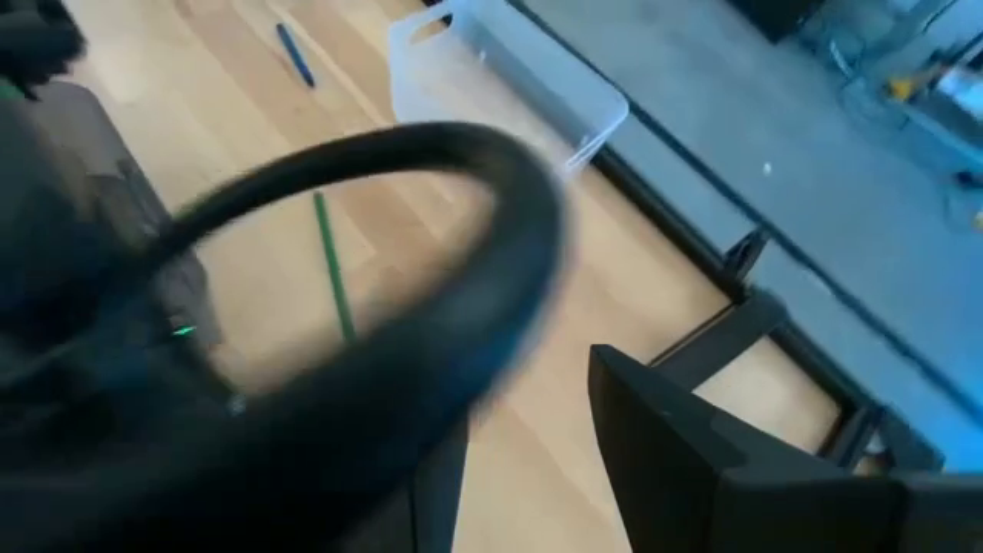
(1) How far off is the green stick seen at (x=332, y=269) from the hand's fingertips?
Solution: 12.3 in
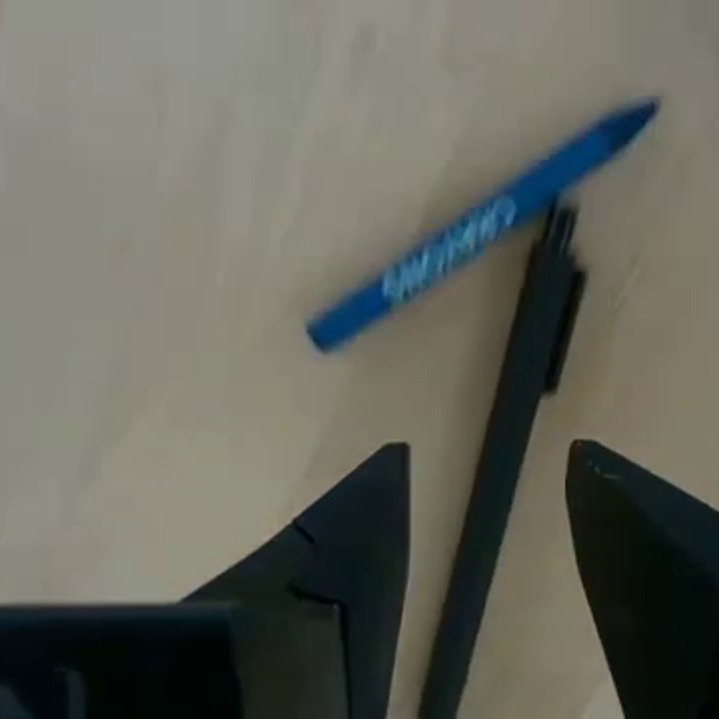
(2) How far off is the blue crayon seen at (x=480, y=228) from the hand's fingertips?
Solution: 2.2 in
